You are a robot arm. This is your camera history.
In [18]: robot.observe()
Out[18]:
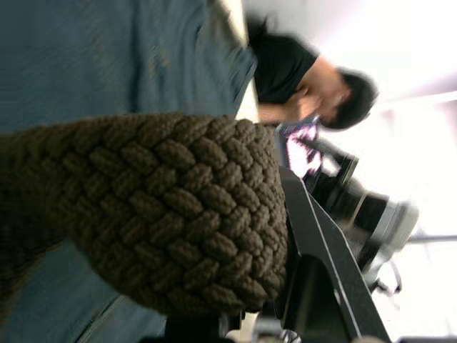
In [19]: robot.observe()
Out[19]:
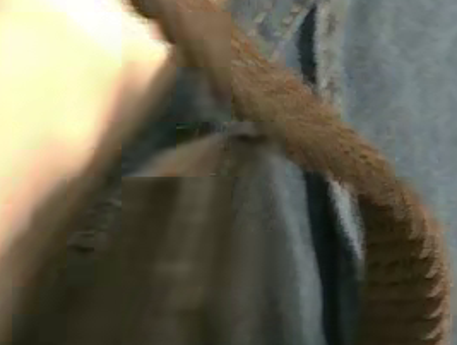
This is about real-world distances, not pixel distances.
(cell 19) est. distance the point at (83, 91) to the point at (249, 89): 6.4 centimetres
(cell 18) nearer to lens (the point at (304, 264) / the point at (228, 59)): the point at (304, 264)
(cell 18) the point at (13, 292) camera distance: 8.9 centimetres
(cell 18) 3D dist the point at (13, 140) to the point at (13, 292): 5.4 centimetres
